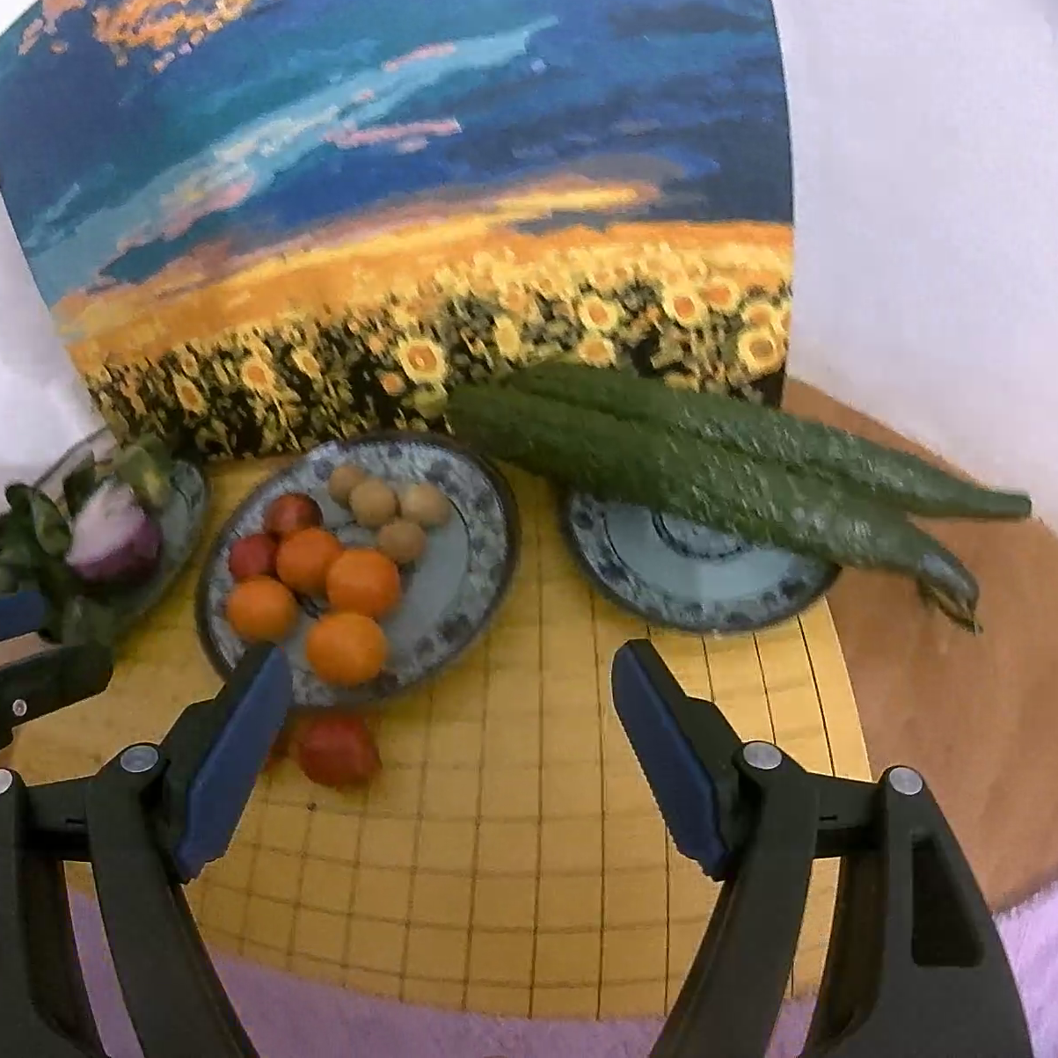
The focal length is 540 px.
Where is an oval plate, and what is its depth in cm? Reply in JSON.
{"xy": [684, 575], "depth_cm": 22.7}
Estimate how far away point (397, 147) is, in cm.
22.5
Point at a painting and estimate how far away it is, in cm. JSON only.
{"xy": [318, 174], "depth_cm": 23.8}
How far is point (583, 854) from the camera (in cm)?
16.2
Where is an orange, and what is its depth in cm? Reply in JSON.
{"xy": [347, 651], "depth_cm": 20.8}
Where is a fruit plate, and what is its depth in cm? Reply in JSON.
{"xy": [455, 587], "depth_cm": 25.0}
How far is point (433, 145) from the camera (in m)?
0.223
